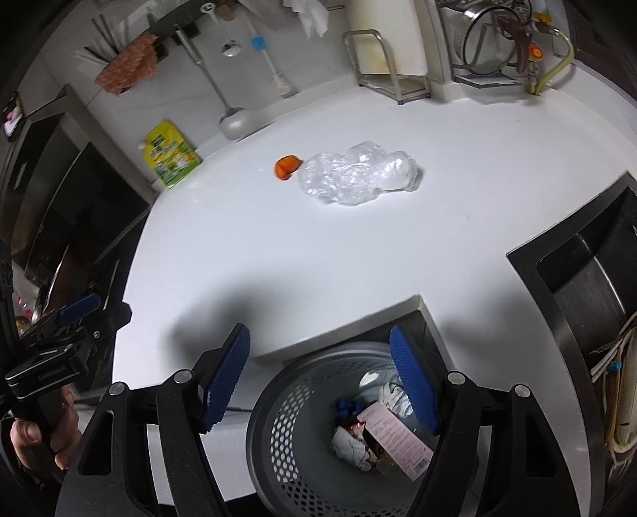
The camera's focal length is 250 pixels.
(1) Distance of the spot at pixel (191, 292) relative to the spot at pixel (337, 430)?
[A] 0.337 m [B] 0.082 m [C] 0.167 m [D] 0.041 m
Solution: A
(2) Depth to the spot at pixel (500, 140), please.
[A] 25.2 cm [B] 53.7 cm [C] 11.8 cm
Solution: A
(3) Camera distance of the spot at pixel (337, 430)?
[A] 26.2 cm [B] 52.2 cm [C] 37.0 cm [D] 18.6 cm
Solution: C
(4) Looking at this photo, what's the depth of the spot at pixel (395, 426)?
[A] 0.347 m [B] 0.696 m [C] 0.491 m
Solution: A
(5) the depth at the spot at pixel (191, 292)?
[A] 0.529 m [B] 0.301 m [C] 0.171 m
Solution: B
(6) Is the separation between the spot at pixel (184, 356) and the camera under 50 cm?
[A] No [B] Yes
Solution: B
